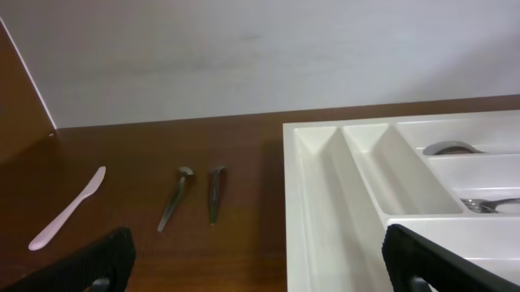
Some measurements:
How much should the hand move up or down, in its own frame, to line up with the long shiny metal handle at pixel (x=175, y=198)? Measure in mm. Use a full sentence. The up/down offset of the long shiny metal handle at pixel (x=175, y=198) from the tool axis, in the gripper frame, is 160 mm down.
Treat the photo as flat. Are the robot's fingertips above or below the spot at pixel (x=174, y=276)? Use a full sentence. The robot's fingertips appear above the spot at pixel (x=174, y=276) in the photo.
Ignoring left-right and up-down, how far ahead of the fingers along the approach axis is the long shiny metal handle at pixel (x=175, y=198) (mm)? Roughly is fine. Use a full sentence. Counting only the direction the gripper points, the long shiny metal handle at pixel (x=175, y=198) is ahead of the jaw tips by 235 mm.
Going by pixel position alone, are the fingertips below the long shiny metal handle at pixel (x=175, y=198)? Yes.
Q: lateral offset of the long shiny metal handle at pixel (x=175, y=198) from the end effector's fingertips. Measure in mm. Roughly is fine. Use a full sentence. To be in line with the long shiny metal handle at pixel (x=175, y=198), the fingertips should slide 122 mm left.
